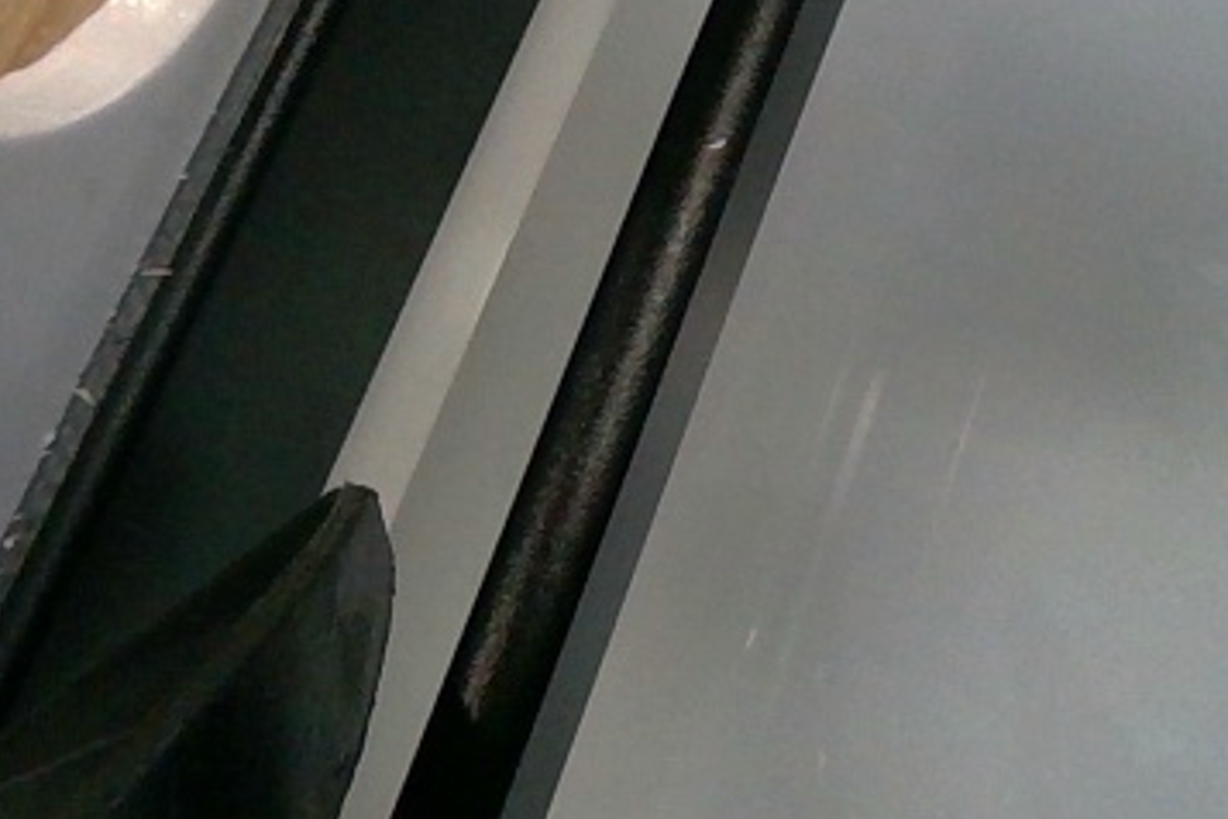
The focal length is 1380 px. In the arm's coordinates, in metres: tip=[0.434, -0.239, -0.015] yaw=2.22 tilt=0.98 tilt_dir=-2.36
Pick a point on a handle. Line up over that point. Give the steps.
Handle: at (693, 211)
Spot straight below the gripper: (995, 762)
Gap right in the image ≈ -0.013 m
Gap up in the image ≈ 0.020 m
Image right, in the arm's axes = (cos(yaw), sin(yaw)) = (cos(2.22), sin(2.22)) = (-0.605, 0.797)
Image up, in the arm's axes = (-sin(yaw), cos(yaw)) = (-0.797, -0.605)
Move = gap right × image right + gap up × image up = -0.013 × (-0.605, 0.797) + 0.020 × (-0.797, -0.605) = (-0.008, -0.022) m
Target = tip + move = (0.434, -0.239) + (-0.008, -0.022) = (0.426, -0.261) m
Distance to move = √((-0.008)² + (-0.022)²) = 0.023 m
Already lined up (within 0.02 m)? 0.023 ≥ 0.02, so no
